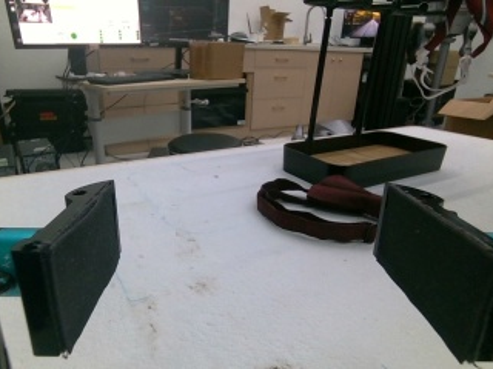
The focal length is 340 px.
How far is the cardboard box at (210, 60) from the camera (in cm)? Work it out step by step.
Physical span ≈ 25.5 cm
Edges: (191, 60), (242, 60)
Span in pixels = 242 − 191 = 51 px
Depth = focal length × physical span / span in pixels = 340 × 25.5 / 51 = 170.0 cm
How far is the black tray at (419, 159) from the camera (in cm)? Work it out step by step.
Physical span ≈ 20.3 cm
Edges: (284, 168), (446, 150)
Span in pixels = √((446 − 284)² + (168 − 150)²) = 163 px
Depth = focal length × physical span / span in pixels = 340 × 20.3 / 163 = 42.3 cm
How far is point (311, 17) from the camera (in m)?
3.144
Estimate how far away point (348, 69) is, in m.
3.095
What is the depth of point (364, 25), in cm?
315.2
